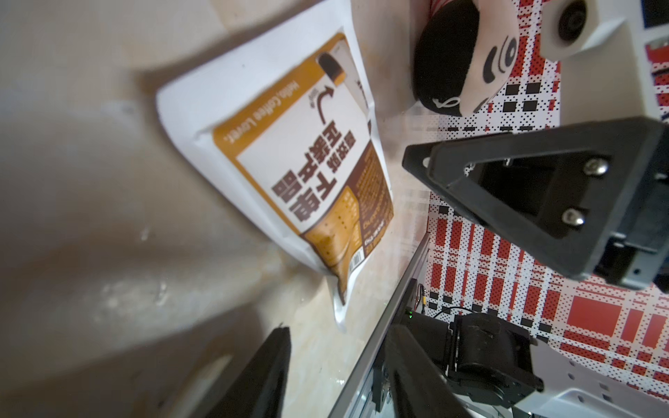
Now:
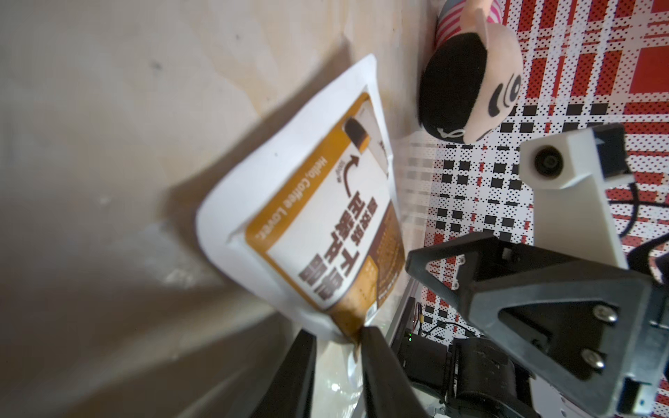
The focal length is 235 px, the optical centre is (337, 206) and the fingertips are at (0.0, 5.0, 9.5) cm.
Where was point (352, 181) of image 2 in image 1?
[327, 110]
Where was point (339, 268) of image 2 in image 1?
[314, 190]
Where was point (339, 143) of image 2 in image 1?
[312, 73]
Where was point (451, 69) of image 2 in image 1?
[444, 33]
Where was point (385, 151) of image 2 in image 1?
[364, 94]
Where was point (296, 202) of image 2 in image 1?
[266, 116]
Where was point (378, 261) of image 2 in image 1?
[358, 195]
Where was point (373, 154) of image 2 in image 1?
[349, 91]
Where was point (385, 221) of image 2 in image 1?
[365, 158]
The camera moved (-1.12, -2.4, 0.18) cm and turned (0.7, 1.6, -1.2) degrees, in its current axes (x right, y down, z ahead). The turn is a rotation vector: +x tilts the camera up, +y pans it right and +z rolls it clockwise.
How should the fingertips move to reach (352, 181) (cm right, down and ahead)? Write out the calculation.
Match in image 1: (327, 110)
Lens distortion: small
Corrected for the turn = (327, 110) rotated by (-0.7, -1.6, 1.2) degrees = (322, 113)
Disparity in y = 113 - 181 = -68 px
Pixels from centre = 113 - 206 = -93 px
Depth = (focal length × move down - pixels from centre × move ahead) / disparity = (235 × (-2.4) - (-93) × 0.18) / (-68) = (-564 - (-16.74)) / (-68) = -547.26 / (-68) = 8.0 cm
Right of the camera = (x - centre x) × depth / focal length = (352 - 337) × 8.0 / 235 = 0.5 cm
Down from the camera = (y - centre y) × depth / focal length = (181 - 206) × 8.0 / 235 = -0.9 cm
Offset = (right, down, depth) - fingertips = (0.5, -0.9, 8.0) - (0.0, 5.0, 9.5) = (0.5, -5.9, -1.5) cm
Between the fingers? no
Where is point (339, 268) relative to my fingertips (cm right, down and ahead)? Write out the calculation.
Match in image 1: (314, 190)
Lens distortion: small
Corrected for the turn = (314, 190) rotated by (-0.7, -1.6, 1.2) degrees = (308, 192)
Disparity in y = 192 - 268 = -76 px
Pixels from centre = 192 - 206 = -14 px
Depth = (focal length × move down - pixels from centre × move ahead) / disparity = (235 × (-2.4) - (-14) × 0.18) / (-76) = (-564 - (-2.52)) / (-76) = -561.48 / (-76) = 7.4 cm
Right of the camera ≈ 0.0 cm
Down from the camera ≈ 1.8 cm
Offset = (right, down, depth) - fingertips = (0.0, 1.8, 7.4) - (0.0, 5.0, 9.5) = (0.0, -3.2, -2.1) cm
Between the fingers? no
